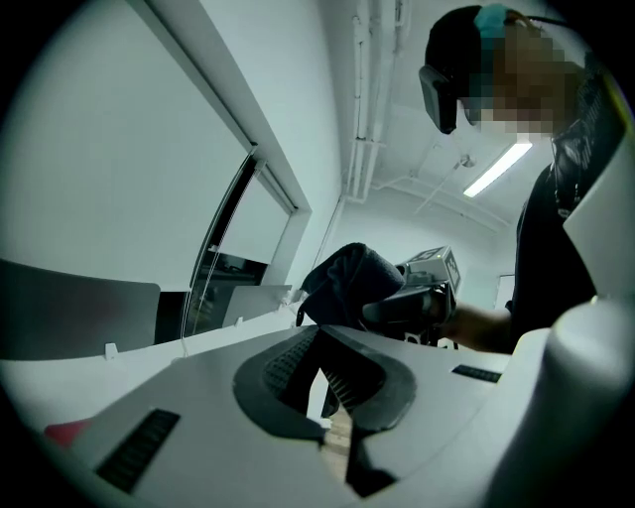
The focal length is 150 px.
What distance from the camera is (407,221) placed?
8.855 feet

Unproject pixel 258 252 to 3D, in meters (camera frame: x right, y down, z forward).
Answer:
(-0.474, -0.005, 1.169)

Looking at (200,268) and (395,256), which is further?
(395,256)

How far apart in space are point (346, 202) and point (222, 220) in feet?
8.449

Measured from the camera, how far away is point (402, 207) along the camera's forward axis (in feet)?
9.081

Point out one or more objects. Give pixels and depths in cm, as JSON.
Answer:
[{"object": "cloth", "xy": [348, 284], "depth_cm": 12.5}]

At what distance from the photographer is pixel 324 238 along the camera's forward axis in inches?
101.23

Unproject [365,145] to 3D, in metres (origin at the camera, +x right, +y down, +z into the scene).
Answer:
(0.622, -1.381, 1.624)

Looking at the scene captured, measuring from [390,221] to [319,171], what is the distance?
6.551 feet

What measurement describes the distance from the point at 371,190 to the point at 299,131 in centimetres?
253.7

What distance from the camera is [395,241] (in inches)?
104.62

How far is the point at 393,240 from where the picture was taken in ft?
8.744

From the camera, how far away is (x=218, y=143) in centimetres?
49.7

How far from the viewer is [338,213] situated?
2.726 meters

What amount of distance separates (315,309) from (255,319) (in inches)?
35.52

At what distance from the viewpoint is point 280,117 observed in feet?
1.910

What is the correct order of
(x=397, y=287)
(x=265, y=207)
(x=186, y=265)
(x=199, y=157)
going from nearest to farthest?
(x=397, y=287) → (x=199, y=157) → (x=186, y=265) → (x=265, y=207)

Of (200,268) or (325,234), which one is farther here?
(325,234)
